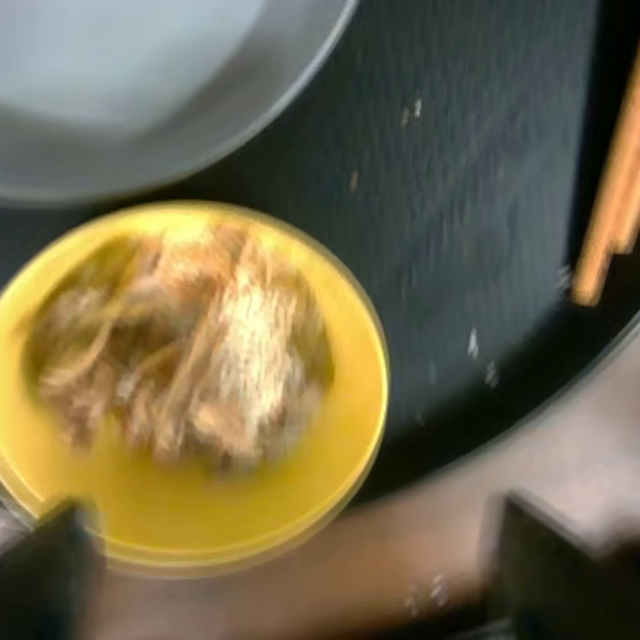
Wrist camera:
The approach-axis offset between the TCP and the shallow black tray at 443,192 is 13.1 cm.
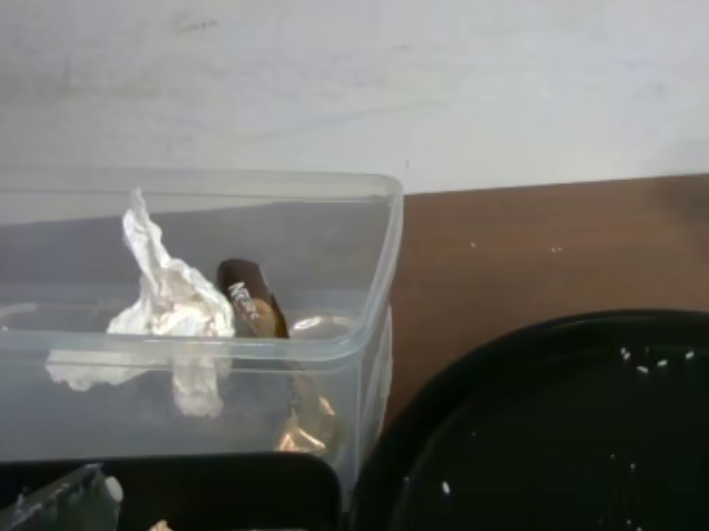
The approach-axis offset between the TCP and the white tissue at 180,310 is 23.4 cm.
